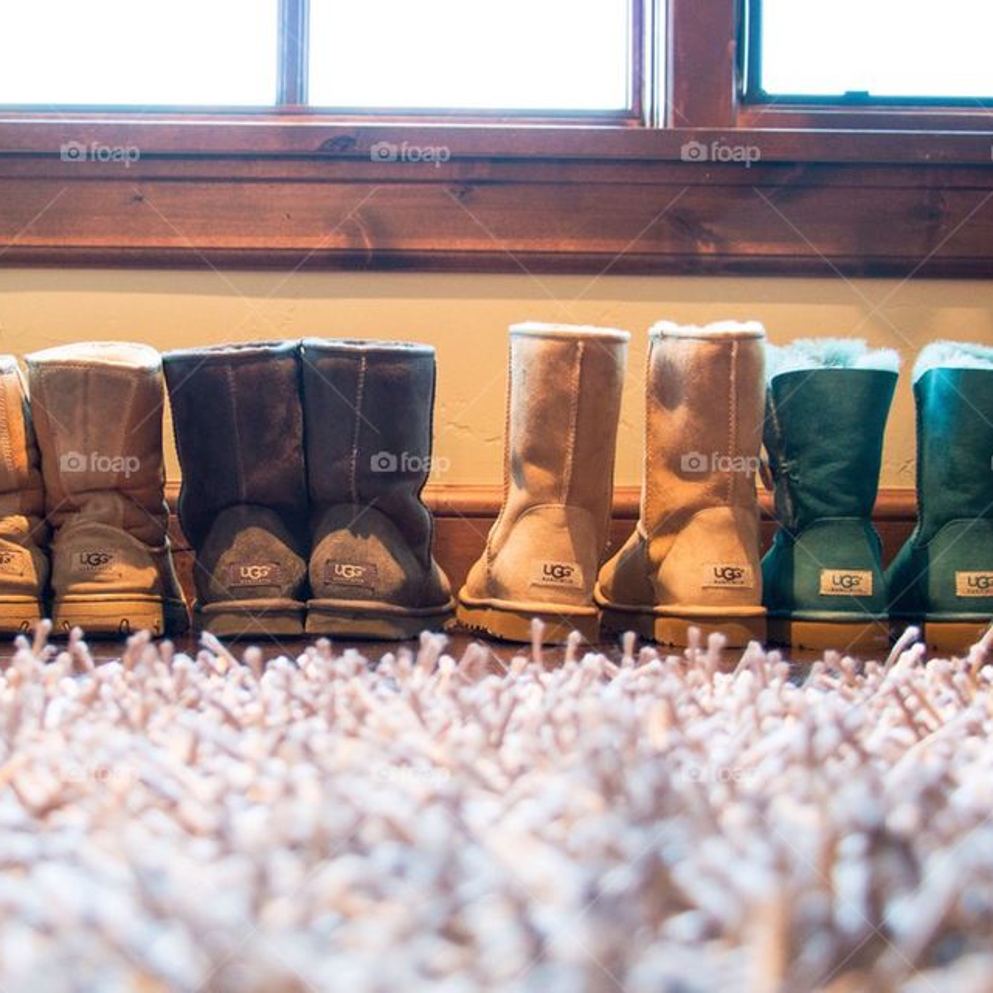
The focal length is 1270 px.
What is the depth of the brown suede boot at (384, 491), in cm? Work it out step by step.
Edges: (376, 341), (382, 640)
Actual size: about 29.0 cm
Size in pixels = sqrt((382 - 376)^2 + (640 - 341)^2) = 299 px
Depth = focal length * actual size / size in pixels = 1270 * 29.0 / 299 = 123.2 cm
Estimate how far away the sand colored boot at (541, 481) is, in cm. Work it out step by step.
Edges: (563, 323), (523, 641)
Actual size: about 31.6 cm
Size in pixels = sqrt((563 - 523)^2 + (641 - 323)^2) = 321 px
Depth = focal length * actual size / size in pixels = 1270 * 31.6 / 321 = 125.0 cm
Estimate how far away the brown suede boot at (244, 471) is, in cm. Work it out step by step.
Edges: (230, 346), (258, 639)
Actual size: about 28.8 cm
Size in pixels = sqrt((258 - 230)^2 + (639 - 346)^2) = 294 px
Depth = focal length * actual size / size in pixels = 1270 * 28.8 / 294 = 124.4 cm
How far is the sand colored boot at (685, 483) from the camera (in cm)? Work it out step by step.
Edges: (681, 324), (679, 647)
Actual size: about 31.8 cm
Size in pixels = sqrt((681 - 679)^2 + (647 - 324)^2) = 323 px
Depth = focal length * actual size / size in pixels = 1270 * 31.8 / 323 = 125.0 cm
